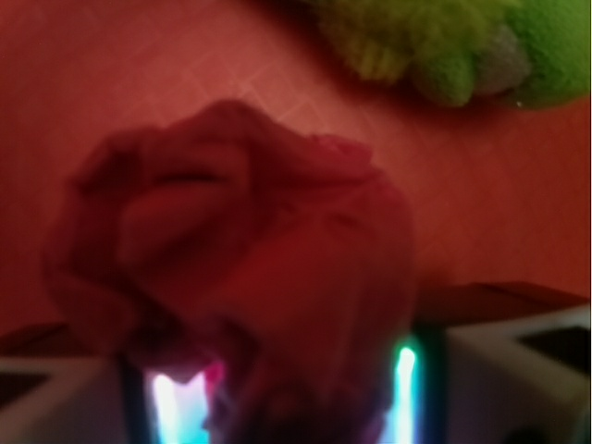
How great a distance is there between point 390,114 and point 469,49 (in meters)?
0.021

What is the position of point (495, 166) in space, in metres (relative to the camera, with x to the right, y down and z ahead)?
(0.050, -0.014, 0.069)

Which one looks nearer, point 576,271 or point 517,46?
point 517,46

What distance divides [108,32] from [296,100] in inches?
1.56

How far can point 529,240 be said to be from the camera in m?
0.072

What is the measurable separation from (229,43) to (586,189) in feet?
0.320

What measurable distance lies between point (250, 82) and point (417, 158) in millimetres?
39

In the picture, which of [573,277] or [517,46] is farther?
[573,277]

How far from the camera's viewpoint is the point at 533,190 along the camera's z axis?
71 mm

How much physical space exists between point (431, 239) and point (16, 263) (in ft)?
0.295

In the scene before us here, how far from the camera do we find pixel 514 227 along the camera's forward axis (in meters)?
0.071

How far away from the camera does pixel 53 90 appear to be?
0.056 meters

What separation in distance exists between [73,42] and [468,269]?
0.099 m

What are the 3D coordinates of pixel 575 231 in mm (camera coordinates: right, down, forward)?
(79, 1, 74)

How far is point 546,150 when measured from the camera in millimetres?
70

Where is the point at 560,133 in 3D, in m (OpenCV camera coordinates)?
(0.071, -0.024, 0.071)

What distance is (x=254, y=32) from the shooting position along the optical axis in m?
0.060

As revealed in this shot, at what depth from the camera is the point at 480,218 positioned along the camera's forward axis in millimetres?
70

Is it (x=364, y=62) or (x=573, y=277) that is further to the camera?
(x=573, y=277)

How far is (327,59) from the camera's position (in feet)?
0.205

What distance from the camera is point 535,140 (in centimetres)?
7.0
